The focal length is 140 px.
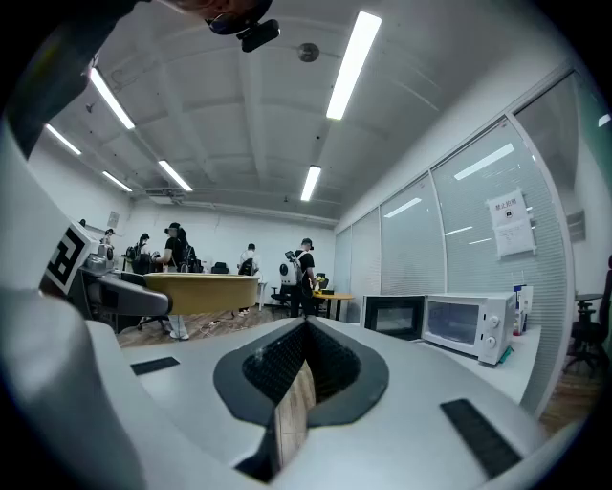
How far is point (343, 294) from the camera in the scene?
2.736 m

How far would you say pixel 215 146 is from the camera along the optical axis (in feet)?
8.576

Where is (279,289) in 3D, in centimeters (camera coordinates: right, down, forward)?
(-72.7, 117.7, 376.4)

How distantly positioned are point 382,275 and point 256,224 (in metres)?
3.446

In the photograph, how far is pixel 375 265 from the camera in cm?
220.8

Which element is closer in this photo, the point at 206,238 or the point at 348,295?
the point at 348,295

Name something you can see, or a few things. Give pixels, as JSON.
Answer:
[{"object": "microwave", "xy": [459, 323]}]

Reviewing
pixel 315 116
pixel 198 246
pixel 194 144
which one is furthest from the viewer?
pixel 198 246

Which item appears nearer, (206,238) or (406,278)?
(406,278)

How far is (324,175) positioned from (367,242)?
1.978 metres

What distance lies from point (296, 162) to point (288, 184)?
86.9 cm

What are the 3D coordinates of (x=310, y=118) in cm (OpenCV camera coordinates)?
(6.1, -221.4, 203.3)

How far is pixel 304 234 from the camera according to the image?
4158 millimetres

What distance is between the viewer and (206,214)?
388.7 cm

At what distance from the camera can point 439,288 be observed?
1.092 meters

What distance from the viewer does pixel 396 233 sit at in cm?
182.2

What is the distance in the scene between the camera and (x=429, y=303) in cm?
57.9

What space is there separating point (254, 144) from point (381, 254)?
3156mm
